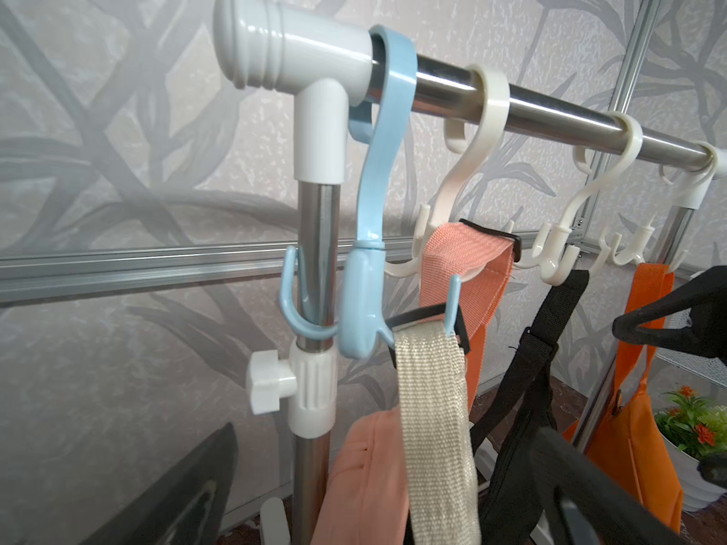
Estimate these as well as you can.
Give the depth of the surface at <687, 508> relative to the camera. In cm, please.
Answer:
Around 51.9 centimeters.
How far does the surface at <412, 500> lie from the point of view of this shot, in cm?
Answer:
Around 14.2 centimeters.
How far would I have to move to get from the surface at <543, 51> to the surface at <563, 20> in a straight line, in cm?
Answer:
Around 7.0 centimeters.
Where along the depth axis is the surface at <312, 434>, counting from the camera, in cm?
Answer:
Around 17.3 centimeters.
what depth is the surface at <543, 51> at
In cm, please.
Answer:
Around 54.5 centimeters.
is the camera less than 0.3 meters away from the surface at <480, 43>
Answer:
No.
